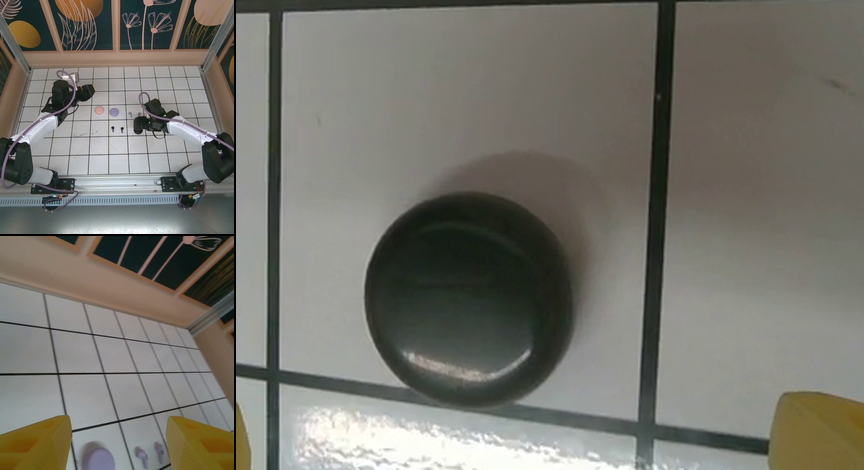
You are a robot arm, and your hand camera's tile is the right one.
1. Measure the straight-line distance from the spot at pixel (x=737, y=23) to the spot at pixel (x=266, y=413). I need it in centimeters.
15.6 centimeters
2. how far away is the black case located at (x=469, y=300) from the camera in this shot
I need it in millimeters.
The camera is 144 millimeters from the black case located at (x=469, y=300).
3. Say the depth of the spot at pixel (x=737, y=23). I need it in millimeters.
143 millimeters, roughly.
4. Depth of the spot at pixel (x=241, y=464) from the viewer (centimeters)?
9.2 centimeters from the camera.
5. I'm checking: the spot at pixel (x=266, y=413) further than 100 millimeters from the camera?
yes
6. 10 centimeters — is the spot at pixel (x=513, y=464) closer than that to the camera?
no
